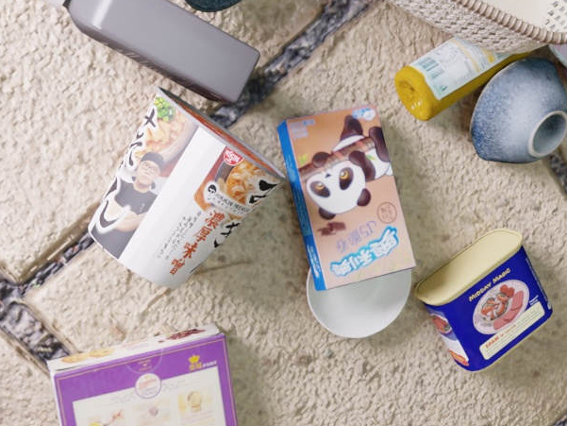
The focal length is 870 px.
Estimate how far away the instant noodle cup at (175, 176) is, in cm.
68.5
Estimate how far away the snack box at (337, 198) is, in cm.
76.1
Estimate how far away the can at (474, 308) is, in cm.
84.3
